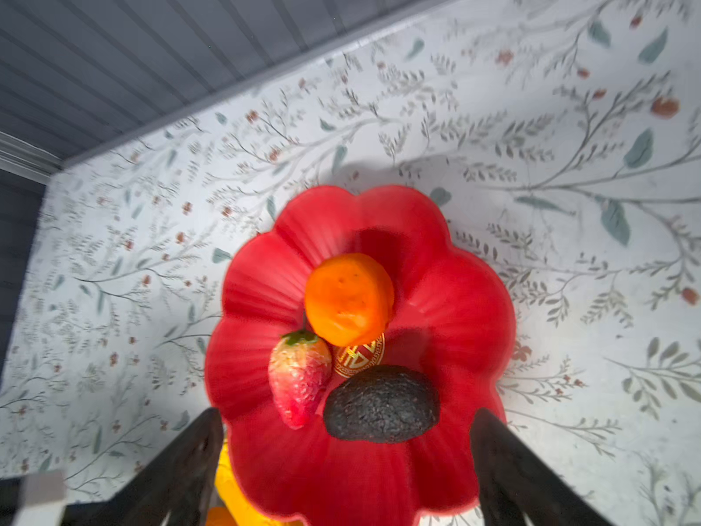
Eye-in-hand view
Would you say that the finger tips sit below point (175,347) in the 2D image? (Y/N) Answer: Y
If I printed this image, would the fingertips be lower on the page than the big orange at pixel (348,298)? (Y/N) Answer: Y
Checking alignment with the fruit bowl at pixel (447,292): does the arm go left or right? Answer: Right
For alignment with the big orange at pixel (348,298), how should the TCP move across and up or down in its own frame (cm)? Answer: 0.3 centimeters right / 3.2 centimeters down
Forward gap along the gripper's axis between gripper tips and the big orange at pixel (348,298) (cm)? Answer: 11.4 centimeters
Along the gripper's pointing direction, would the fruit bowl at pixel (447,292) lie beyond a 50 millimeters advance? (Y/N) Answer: Y
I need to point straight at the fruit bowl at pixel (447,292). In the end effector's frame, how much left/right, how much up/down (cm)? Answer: 7.9 centimeters right / 3.8 centimeters down
